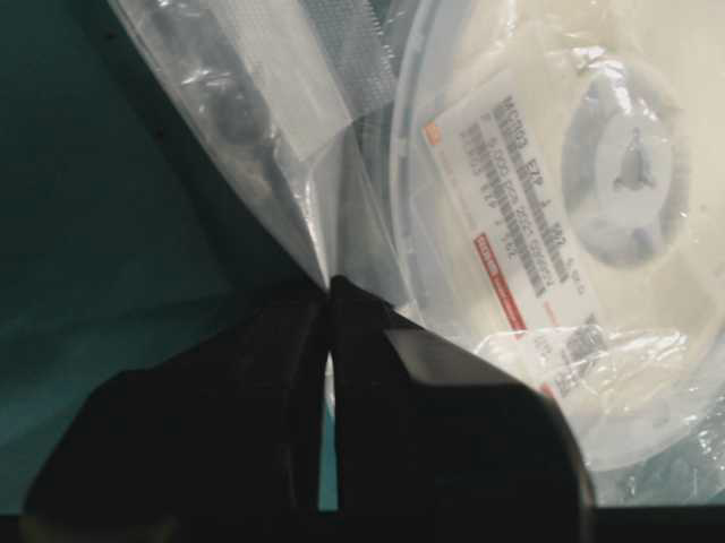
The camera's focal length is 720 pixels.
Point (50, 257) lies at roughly 118 millimeters from the camera.
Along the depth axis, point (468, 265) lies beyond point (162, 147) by 30 millimeters.
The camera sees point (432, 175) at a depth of 170 millimeters.
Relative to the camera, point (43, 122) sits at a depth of 114 millimeters.
